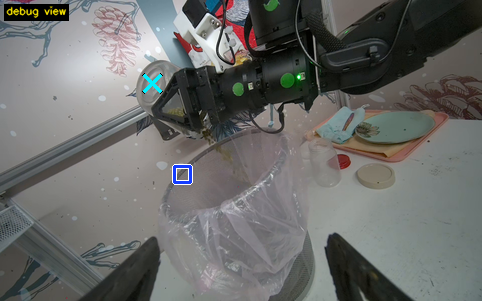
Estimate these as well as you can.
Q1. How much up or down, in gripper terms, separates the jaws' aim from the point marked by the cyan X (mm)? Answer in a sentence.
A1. Viewed through the wrist-mounted camera, the point marked by the cyan X is displaced vertically from the gripper's boresight by 54 mm up.

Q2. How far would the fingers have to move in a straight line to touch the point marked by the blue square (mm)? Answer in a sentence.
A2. Distance from the claw tips to the point marked by the blue square is estimated at 289 mm.

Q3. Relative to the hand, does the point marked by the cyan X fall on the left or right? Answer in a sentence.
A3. To center on the point marked by the cyan X, the arm must translate left.

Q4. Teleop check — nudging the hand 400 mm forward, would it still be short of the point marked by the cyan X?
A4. no

